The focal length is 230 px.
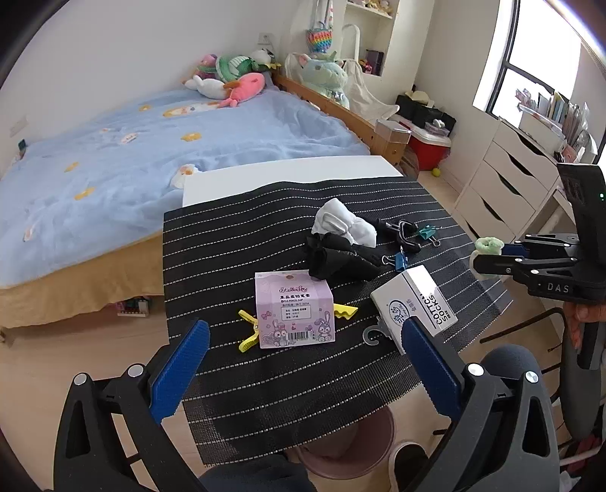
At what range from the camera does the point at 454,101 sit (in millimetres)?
1134

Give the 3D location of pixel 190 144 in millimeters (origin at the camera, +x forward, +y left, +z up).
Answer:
(553, 330, 324)

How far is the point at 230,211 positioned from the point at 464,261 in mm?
329

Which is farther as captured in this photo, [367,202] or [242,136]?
[242,136]

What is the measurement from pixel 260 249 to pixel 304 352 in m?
0.120

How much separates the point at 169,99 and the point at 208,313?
128.3 centimetres

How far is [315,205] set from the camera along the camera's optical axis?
308mm

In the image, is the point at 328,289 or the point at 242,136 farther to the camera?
the point at 242,136

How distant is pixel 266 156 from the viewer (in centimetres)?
45.7

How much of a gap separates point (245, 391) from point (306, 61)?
130.6 centimetres

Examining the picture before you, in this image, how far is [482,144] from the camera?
1.088 metres

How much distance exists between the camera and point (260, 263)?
0.239 m

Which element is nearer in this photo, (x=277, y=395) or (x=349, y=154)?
(x=277, y=395)

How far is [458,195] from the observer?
4.490 ft

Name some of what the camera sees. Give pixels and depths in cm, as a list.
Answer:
- pink bin [341, 443]: 45.0 cm
- yellow clip [249, 344]: 18.2 cm
- small pink carton [294, 309]: 18.4 cm

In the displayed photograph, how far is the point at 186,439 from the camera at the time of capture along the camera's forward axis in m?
0.436

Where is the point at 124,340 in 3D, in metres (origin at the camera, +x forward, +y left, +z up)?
(0.569, 0.608, -0.280)

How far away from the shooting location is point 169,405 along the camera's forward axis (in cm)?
6.0
